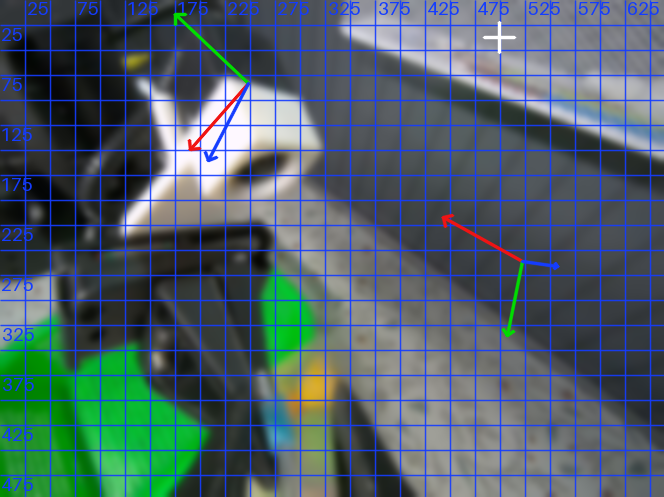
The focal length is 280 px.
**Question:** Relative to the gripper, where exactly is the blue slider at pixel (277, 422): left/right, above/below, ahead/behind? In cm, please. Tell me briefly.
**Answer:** 0 cm left, 1 cm down and 0 cm back in the gripper frame.

